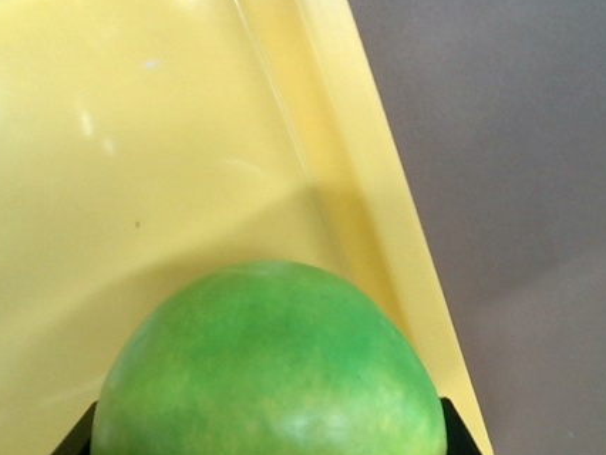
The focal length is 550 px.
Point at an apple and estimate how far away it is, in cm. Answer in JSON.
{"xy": [269, 420], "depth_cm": 10.4}
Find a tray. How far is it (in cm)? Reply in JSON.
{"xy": [114, 100], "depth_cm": 15.9}
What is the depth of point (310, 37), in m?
0.14
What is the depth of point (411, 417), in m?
0.12
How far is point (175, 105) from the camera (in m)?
0.16
